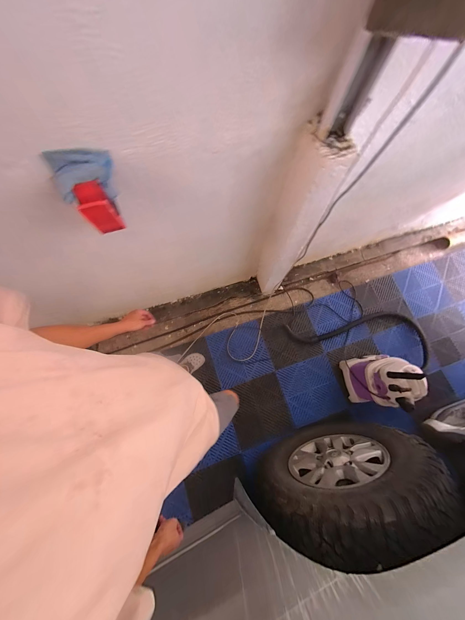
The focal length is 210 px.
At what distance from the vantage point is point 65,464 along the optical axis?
0.704 feet

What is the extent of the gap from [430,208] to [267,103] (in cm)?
144.8

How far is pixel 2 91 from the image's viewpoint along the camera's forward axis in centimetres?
37.5

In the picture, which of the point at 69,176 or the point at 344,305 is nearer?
the point at 69,176

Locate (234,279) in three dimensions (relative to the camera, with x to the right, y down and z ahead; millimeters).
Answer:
(15, -222, 1548)

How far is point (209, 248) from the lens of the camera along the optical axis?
46.33 inches

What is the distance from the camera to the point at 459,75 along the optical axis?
645 mm

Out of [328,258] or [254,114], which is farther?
[328,258]

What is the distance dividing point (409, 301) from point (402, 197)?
2.772 feet

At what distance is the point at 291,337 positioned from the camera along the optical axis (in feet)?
5.09

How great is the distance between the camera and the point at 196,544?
0.76 metres

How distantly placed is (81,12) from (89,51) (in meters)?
0.05

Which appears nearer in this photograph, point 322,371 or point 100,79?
point 100,79

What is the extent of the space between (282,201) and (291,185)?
0.266 ft

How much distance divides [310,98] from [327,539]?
132.1cm

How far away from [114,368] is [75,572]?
9.67 inches

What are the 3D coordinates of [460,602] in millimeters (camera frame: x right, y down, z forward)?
(429, 550, 400)

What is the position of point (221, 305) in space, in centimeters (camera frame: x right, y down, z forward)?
(-8.0, -3.6, 160.0)

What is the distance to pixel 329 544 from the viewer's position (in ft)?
2.29

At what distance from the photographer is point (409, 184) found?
1.10m

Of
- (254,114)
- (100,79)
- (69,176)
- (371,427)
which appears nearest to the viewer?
(100,79)

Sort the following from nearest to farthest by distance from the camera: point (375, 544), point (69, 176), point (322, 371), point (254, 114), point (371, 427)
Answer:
point (69, 176)
point (254, 114)
point (375, 544)
point (371, 427)
point (322, 371)

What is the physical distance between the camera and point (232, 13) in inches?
14.98
